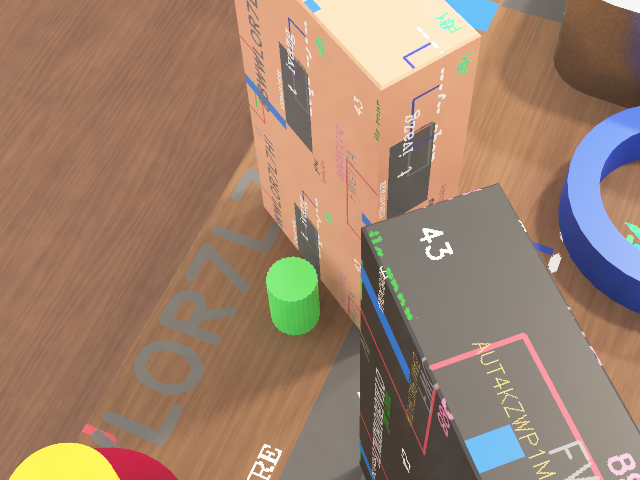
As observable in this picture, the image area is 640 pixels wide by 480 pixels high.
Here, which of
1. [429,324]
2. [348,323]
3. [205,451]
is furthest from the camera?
[348,323]

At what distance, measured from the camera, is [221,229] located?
0.464 m

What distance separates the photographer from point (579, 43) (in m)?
0.479

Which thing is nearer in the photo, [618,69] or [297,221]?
[297,221]

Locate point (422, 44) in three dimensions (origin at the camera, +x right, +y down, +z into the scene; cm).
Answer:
(3.0, -5.8, 29.3)

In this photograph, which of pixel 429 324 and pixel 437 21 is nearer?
pixel 429 324

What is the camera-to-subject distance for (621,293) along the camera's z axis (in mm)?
430

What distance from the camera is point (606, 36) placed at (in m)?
0.464

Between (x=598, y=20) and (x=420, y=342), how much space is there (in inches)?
11.07

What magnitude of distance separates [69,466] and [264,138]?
0.188 m

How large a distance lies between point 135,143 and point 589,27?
3.316 feet

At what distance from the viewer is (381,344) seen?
273 millimetres

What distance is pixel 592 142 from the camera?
1.491ft

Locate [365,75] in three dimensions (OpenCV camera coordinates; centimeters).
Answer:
(1.3, -4.8, 28.9)

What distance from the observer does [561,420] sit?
220 mm

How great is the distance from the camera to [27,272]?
1.292 m

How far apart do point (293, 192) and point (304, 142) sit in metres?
0.049

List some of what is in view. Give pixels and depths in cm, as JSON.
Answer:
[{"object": "box", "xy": [354, 118], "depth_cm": 31.4}]
